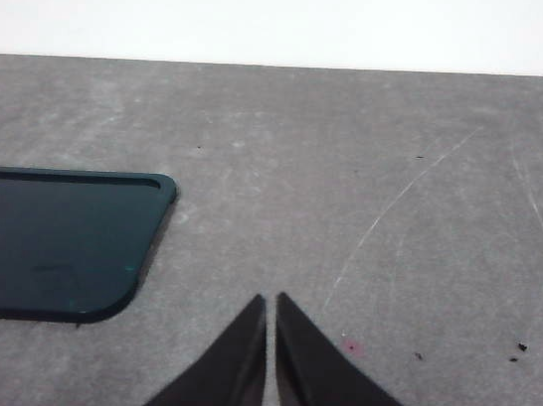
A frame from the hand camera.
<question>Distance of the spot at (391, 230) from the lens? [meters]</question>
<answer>0.347 m</answer>
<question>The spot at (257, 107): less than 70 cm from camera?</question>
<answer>yes</answer>
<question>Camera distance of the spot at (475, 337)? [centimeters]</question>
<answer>26.3 cm</answer>
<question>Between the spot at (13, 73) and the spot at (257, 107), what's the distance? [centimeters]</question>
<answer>35.2 cm</answer>
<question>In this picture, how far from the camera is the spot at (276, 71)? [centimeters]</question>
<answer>66.5 cm</answer>
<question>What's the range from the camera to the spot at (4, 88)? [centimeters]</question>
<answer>57.2 cm</answer>
